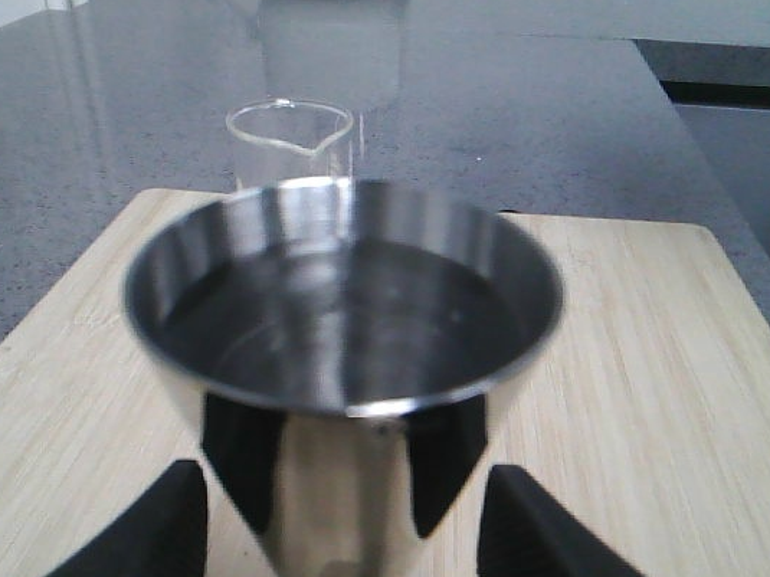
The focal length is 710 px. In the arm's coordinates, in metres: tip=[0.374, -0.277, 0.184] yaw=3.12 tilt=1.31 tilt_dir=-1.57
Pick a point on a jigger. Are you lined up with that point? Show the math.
Jigger: at (340, 369)
Where the gripper would land, going straight down: (346, 510)
Gap right in the picture ≈ 0.000 m
Gap up in the picture ≈ -0.006 m, ignoring height (the point only appears above the landing spot because of the viewpoint)
Picture right, in the arm's axes = (cos(yaw), sin(yaw)) = (cos(3.12), sin(3.12)) = (-1.000, 0.022)
Picture up, in the arm's axes = (-sin(yaw), cos(yaw)) = (-0.022, -1.000)
Move = gap right × picture right + gap up × picture up = 0.000 × (-1.000, 0.022) + (-0.006) × (-0.022, -1.000) = (0.000, 0.006) m
Goal = tip + move = (0.374, -0.277) + (0.000, 0.006) = (0.374, -0.271) m
Distance to move = √(0.000² + 0.006²) = 0.006 m
Lined up (within 0.02 m)? 0.006 < 0.02, so yes
